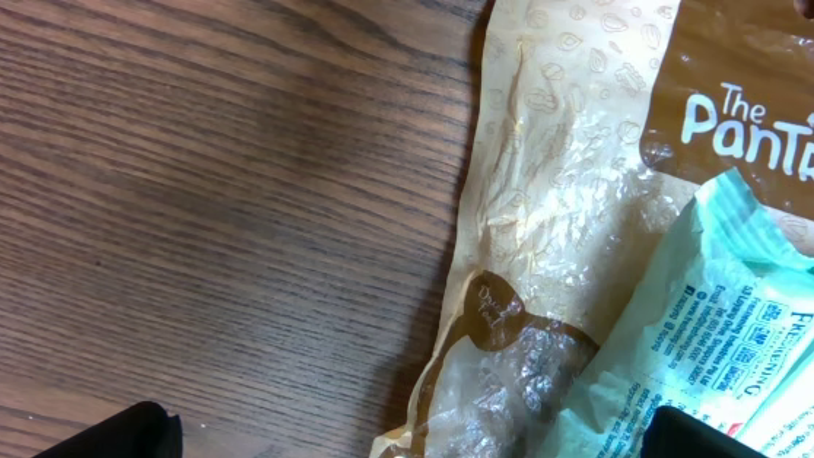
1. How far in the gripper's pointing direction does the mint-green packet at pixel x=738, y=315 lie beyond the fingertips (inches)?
0.3 in
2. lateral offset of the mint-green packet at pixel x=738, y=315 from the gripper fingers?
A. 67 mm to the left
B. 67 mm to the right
B.
